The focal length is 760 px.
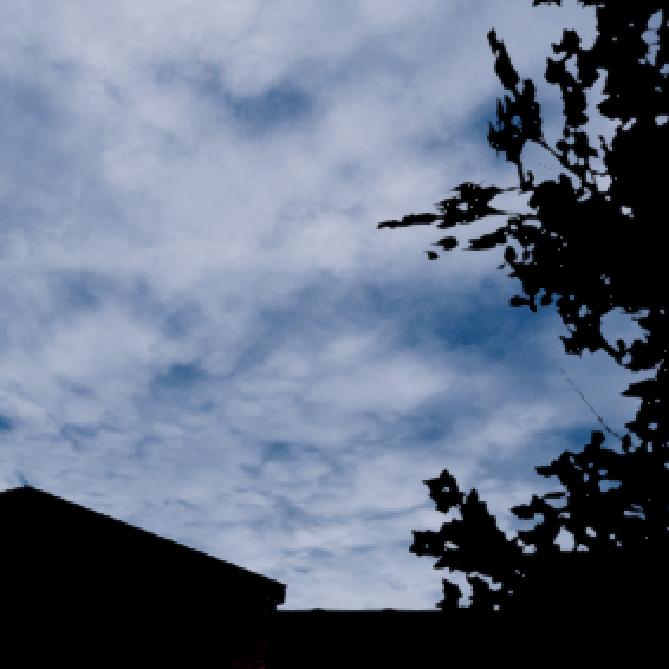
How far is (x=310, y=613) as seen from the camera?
43502 millimetres

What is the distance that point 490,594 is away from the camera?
288cm

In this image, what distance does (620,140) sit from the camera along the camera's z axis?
3.92 meters

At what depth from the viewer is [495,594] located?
9.43 feet

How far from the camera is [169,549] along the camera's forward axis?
20.4 m
